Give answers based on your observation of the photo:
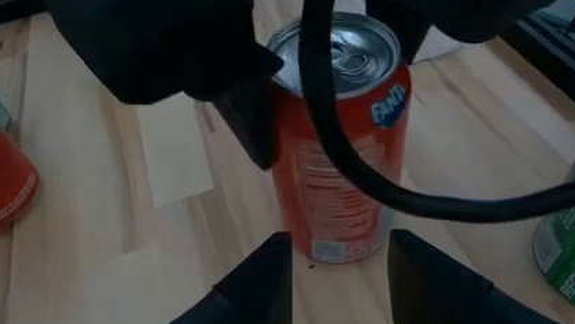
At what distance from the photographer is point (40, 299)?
0.837ft

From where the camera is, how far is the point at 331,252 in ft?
0.773

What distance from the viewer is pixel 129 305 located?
247 mm

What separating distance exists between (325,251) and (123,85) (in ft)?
0.505

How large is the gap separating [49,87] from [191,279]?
0.242m

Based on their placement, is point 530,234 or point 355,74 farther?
point 530,234

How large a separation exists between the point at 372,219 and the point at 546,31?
0.223 metres

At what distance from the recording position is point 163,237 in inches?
10.78

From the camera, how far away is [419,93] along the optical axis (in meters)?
0.330

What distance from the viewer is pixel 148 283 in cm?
25.4

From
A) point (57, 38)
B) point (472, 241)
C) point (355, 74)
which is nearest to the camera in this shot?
point (355, 74)

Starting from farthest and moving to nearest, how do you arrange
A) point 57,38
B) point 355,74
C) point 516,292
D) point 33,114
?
point 57,38 > point 33,114 > point 516,292 > point 355,74

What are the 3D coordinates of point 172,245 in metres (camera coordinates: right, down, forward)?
(-0.070, 0.051, 0.269)

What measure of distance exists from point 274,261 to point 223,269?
0.585 ft

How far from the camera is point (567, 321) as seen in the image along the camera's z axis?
214mm

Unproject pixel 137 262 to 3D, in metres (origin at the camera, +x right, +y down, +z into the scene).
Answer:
(-0.089, 0.060, 0.264)

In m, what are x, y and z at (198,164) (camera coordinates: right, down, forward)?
(-0.062, 0.002, 0.310)

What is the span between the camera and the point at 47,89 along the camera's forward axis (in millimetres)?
387

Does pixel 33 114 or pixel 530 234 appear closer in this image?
pixel 530 234

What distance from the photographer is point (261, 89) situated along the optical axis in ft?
0.533

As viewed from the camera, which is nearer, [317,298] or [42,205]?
[317,298]

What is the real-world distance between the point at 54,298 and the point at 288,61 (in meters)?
0.197

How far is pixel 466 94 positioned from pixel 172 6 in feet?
0.871
